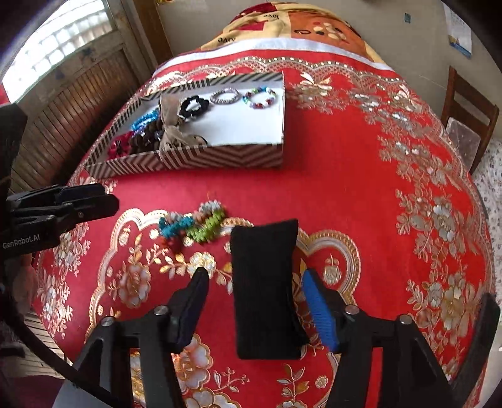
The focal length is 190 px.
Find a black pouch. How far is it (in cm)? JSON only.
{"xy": [265, 282], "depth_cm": 12.9}
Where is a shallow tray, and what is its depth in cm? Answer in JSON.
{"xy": [220, 156], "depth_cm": 19.8}
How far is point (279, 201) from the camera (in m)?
0.190
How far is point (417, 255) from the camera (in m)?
0.142
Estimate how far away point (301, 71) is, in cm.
32.2
